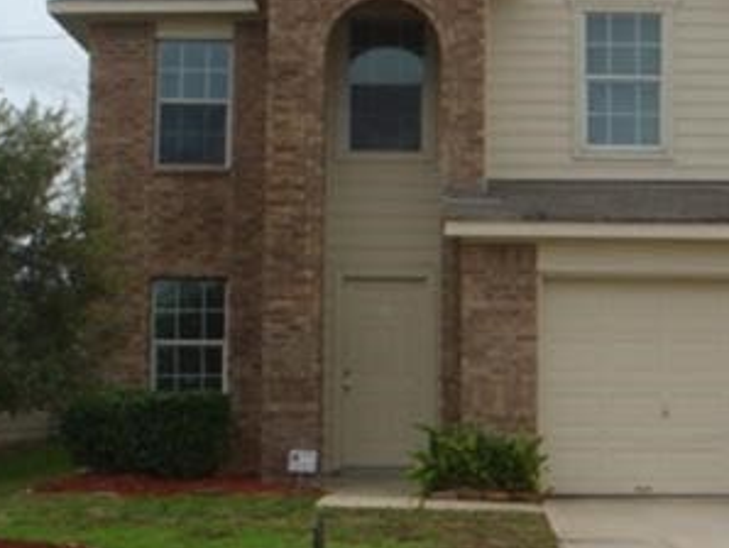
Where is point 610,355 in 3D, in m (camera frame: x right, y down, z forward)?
(2.76, 0.92, 16.14)

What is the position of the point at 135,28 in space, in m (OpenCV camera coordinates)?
(-3.02, -3.27, 19.47)

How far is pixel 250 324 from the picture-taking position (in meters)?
19.0

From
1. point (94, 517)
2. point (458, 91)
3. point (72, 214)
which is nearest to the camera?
point (72, 214)

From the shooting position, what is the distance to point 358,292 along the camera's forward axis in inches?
720

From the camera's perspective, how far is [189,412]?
682 inches

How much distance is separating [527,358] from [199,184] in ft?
18.5

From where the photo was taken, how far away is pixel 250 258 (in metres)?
19.1

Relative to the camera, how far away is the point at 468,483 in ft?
50.2

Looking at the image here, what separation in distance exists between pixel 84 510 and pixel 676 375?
6570mm

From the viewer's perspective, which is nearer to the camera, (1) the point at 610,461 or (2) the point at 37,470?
(1) the point at 610,461

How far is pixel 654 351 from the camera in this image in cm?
1614

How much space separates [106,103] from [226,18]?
1.96 metres

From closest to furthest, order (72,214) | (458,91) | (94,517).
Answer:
(72,214) → (94,517) → (458,91)

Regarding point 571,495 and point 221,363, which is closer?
point 571,495

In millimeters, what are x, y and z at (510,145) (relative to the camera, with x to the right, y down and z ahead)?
(1779, -1572, 17614)

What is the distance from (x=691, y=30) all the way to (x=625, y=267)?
11.5 ft

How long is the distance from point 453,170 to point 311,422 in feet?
11.0

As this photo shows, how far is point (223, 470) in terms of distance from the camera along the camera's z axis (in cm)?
1800

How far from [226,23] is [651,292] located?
690 cm

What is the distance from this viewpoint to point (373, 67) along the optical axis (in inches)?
729

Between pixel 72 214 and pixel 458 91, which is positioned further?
pixel 458 91

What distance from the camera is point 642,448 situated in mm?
16039
